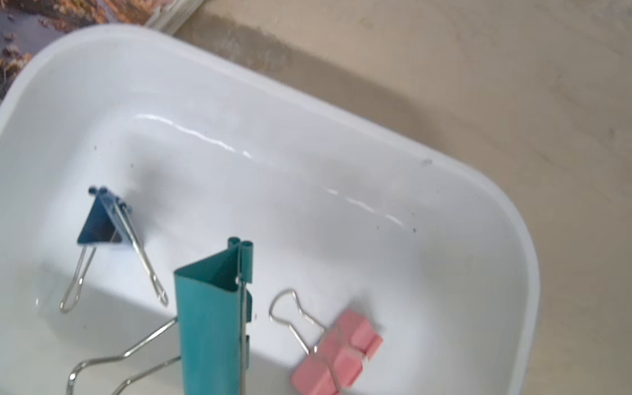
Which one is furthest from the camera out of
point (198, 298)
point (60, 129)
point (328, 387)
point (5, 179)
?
point (328, 387)

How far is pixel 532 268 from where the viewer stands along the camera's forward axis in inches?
7.56

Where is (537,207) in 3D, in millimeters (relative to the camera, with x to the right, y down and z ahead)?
(137, 7, 278)

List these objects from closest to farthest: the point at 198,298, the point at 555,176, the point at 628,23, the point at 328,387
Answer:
the point at 198,298
the point at 328,387
the point at 555,176
the point at 628,23

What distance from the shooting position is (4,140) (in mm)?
140

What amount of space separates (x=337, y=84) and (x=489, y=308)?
0.486 feet

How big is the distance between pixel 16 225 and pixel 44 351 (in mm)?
71

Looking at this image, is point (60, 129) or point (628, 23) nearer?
point (60, 129)

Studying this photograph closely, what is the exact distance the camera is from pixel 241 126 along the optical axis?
0.21 meters

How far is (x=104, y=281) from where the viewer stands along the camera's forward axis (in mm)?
195

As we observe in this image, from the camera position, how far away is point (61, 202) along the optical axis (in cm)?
19.0

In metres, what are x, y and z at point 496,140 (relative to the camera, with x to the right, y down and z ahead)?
(0.113, -0.034, 0.279)

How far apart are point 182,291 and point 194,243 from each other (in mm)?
100

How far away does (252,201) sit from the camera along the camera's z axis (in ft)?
0.74

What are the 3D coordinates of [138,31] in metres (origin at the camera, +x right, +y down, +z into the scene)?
(-0.080, -0.069, 0.160)

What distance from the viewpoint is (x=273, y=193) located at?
0.23 meters

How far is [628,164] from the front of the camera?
30.2 centimetres

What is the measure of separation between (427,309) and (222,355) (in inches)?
6.22

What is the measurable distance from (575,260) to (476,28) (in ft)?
0.51

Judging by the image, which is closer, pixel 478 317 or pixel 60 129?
pixel 60 129

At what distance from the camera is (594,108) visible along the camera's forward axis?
0.30m

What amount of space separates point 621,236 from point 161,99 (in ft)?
0.99
